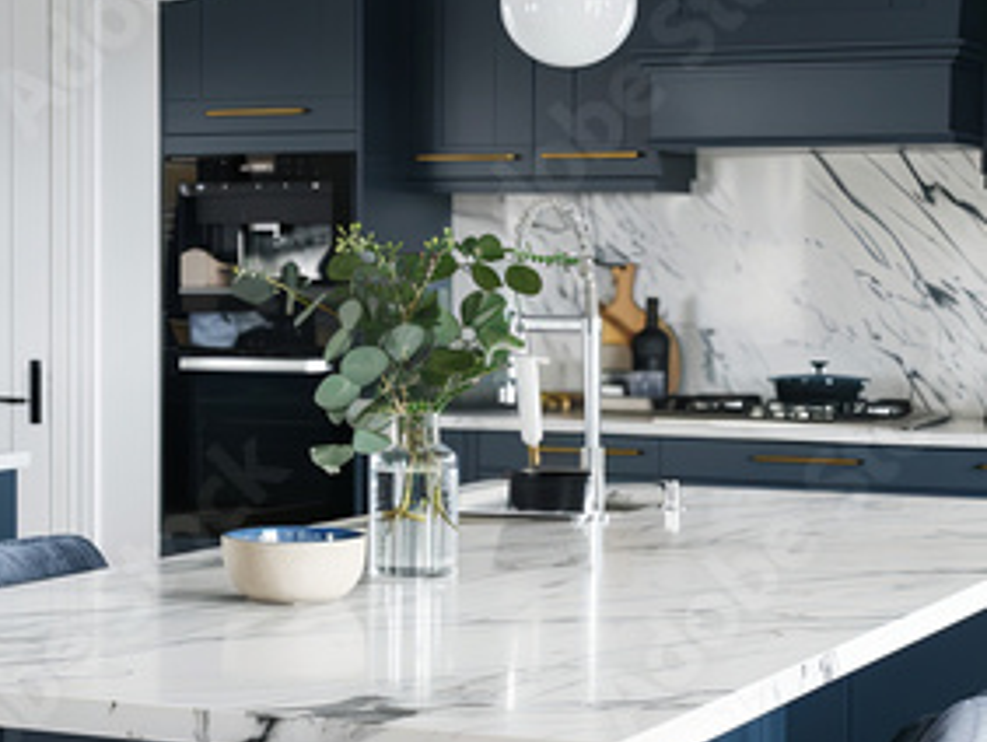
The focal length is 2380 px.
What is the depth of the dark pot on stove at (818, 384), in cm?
614.8
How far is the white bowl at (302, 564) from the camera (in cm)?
305.5
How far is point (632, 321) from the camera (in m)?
6.54
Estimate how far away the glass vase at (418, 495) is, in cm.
331.4
